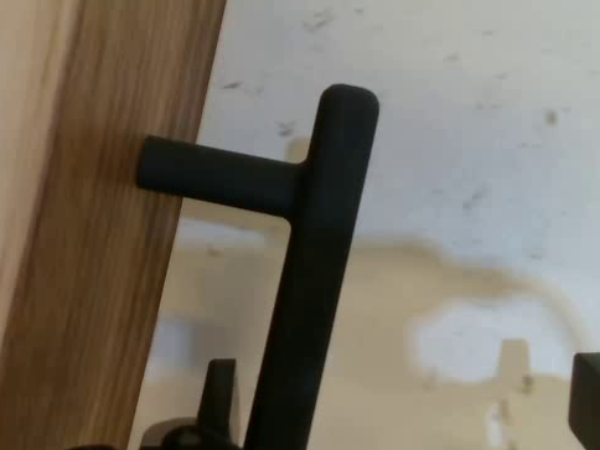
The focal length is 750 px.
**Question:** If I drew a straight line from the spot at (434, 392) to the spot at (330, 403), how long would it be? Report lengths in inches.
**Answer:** Looks like 1.3in.

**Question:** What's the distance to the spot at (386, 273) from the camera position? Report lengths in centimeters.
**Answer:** 24.7cm from the camera.

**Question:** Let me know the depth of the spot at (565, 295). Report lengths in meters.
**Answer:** Maybe 0.241m.

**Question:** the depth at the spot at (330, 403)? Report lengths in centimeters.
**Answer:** The camera is 24.4cm from the spot at (330, 403).

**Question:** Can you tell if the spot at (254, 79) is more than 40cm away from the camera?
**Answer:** No.

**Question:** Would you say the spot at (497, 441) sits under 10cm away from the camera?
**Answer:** No.

